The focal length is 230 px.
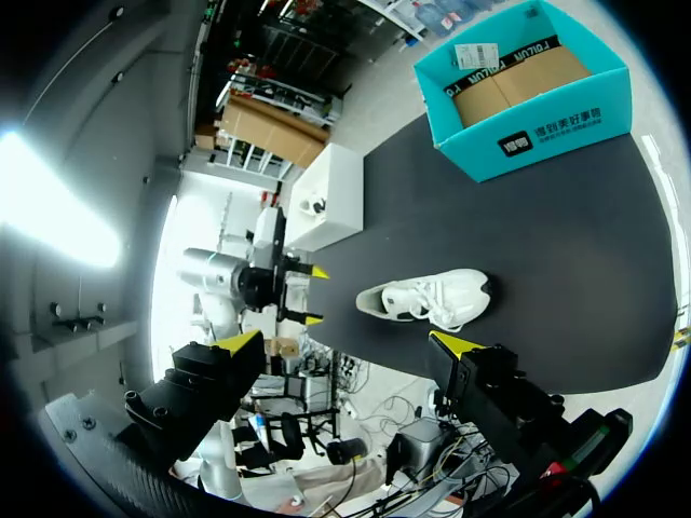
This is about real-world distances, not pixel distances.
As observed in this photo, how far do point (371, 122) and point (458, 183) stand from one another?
2.327 meters

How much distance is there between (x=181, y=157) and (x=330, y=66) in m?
3.883

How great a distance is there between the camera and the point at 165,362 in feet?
10.355

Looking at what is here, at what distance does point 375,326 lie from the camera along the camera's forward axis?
61.6 centimetres

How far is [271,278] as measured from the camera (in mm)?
438

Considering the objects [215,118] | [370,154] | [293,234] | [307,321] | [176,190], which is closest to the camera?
[307,321]

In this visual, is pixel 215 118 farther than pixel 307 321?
Yes

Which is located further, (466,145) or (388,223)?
(388,223)

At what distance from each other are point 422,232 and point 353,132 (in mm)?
2615

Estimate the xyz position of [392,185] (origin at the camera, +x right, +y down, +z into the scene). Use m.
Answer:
(0.134, -0.206, 0.648)

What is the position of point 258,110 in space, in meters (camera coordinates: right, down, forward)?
(-1.340, -2.178, 2.776)

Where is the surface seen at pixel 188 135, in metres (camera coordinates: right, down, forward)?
(-3.498, -2.626, 3.628)

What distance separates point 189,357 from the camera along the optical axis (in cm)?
6.6

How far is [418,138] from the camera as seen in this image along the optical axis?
57.6cm

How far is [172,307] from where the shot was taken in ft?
11.447

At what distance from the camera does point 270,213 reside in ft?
6.292

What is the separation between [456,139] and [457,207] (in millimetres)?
187

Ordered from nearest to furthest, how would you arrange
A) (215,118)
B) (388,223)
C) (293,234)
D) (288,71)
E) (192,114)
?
1. (388,223)
2. (293,234)
3. (288,71)
4. (192,114)
5. (215,118)

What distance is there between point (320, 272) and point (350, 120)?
3.029 m

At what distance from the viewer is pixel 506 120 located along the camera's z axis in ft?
0.743

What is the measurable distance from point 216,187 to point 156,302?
9.348ft

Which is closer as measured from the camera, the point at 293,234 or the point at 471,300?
the point at 471,300

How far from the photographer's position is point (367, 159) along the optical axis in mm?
784
